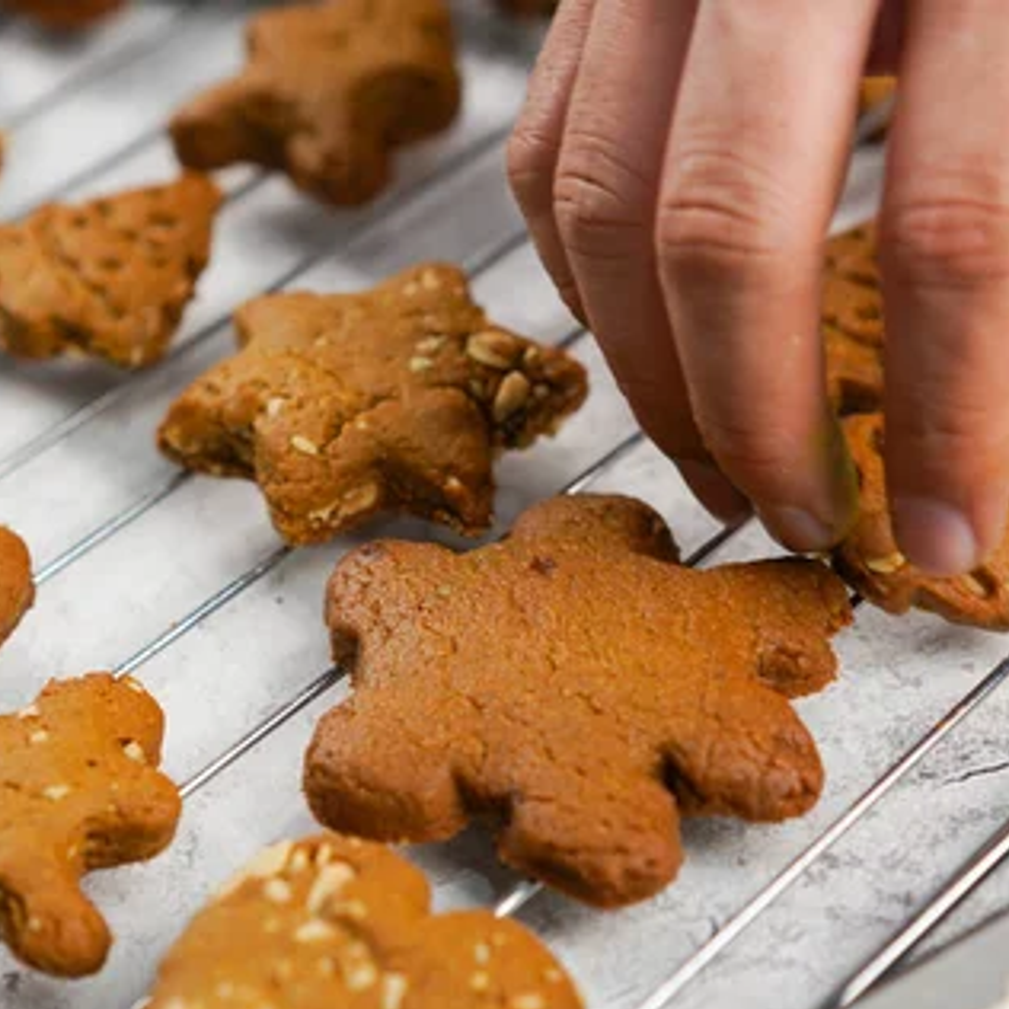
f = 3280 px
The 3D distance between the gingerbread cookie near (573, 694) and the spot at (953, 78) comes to 8.3 cm.
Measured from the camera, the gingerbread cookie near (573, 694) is 37.7 cm away.
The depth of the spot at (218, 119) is 47.9 cm.
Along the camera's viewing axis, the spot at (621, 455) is 43.1 cm out.
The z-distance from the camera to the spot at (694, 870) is 37.7 cm.
